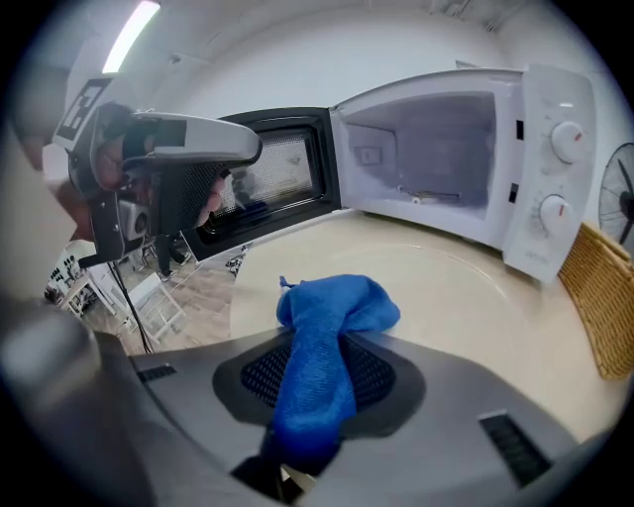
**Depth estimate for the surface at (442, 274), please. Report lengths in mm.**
~152 millimeters

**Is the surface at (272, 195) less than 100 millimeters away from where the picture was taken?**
No

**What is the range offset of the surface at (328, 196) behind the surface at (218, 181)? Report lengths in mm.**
~219 millimeters

